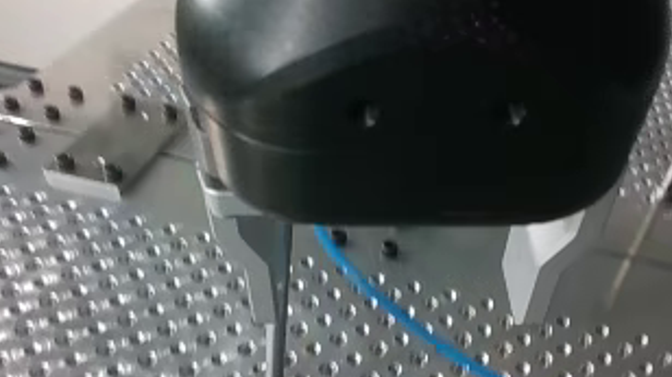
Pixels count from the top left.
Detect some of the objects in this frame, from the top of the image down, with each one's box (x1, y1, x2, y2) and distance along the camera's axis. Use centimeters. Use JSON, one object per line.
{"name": "flat metal bracket", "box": [44, 100, 185, 200], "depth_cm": 42.2}
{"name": "black bolt", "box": [55, 153, 76, 172], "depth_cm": 39.1}
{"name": "black bolt", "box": [103, 163, 124, 183], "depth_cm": 38.8}
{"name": "black bolt", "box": [382, 240, 399, 259], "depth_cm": 37.2}

